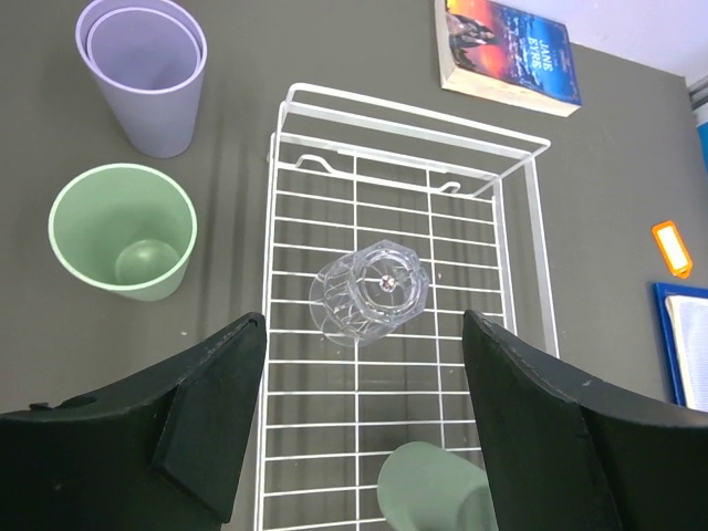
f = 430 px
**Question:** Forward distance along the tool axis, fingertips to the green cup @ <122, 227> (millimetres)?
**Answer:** 180 mm

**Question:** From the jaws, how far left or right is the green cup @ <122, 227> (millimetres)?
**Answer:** left: 207 mm

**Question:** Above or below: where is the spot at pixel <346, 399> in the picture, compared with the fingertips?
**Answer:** below

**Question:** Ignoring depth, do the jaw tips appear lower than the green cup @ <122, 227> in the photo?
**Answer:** yes

